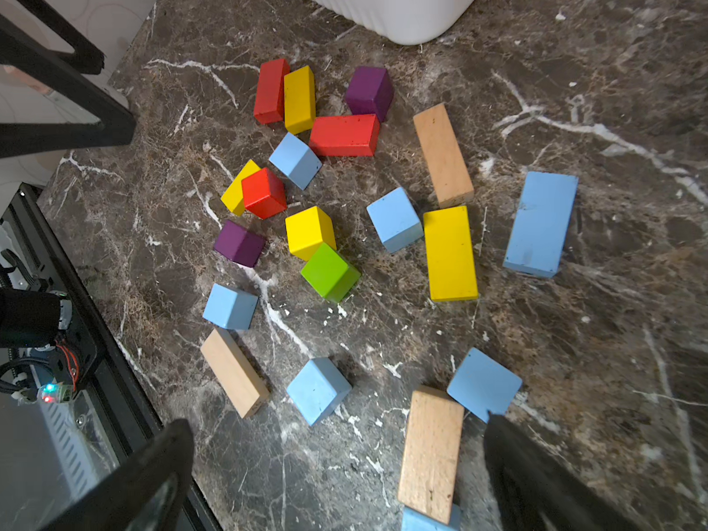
What's the distance to the blue cube seen at 318,391 from the camera position? Report lengths in centimeters.
20.5cm.
Which one is deeper in the image, the tan brick seen at 430,455 or pixel 525,168?
Pixel 525,168.
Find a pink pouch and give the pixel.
This image doesn't seem to have a pink pouch in it.
